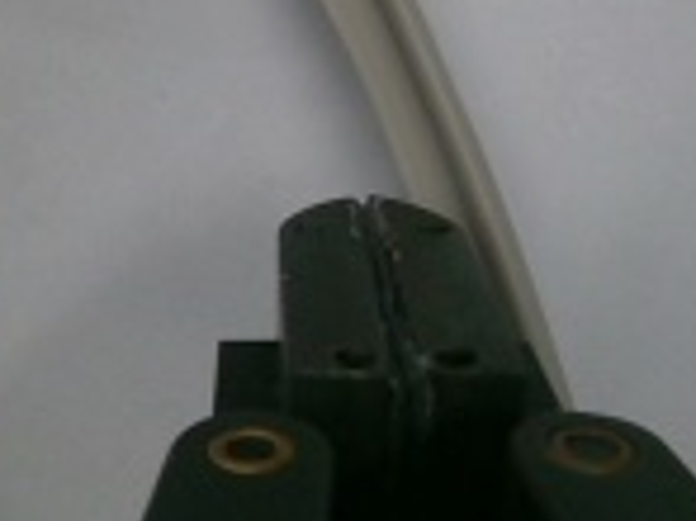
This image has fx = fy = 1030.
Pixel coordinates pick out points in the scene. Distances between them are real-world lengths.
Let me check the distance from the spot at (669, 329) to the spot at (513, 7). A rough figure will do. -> approx. 4 cm
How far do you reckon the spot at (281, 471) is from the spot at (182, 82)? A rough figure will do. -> approx. 7 cm
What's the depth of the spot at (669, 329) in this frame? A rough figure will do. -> approx. 12 cm
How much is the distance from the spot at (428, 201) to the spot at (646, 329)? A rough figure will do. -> approx. 3 cm
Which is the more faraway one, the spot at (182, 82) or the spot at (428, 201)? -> the spot at (182, 82)
